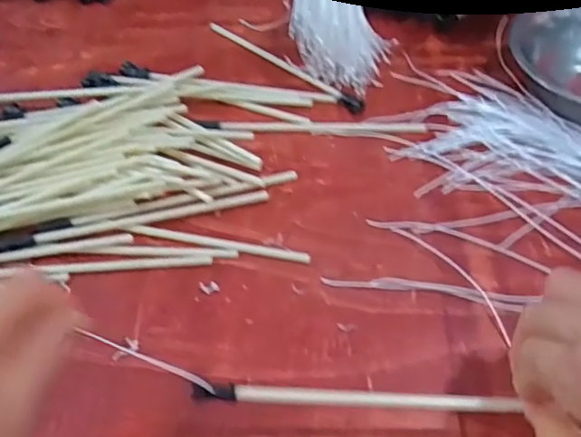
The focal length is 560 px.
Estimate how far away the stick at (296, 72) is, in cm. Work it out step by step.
Opposite edges: (216, 23), (363, 110)
True size ≈ 16.9 cm
Size in the image = √((363 − 216)² + (110 − 23)²) = 171 px
Depth = focal length × true size / size in the image = 560 × 16.9 / 171 = 55.3 cm
